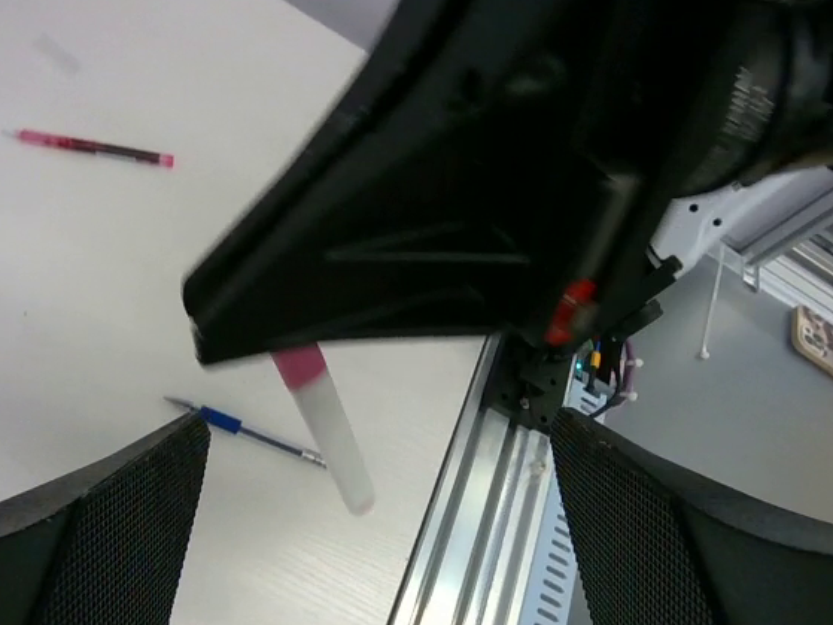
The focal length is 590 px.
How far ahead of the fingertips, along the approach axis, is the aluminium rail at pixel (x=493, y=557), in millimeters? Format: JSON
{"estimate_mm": 80}
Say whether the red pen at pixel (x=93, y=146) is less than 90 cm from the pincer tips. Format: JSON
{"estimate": true}
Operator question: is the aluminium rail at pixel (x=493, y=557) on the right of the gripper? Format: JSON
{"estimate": true}
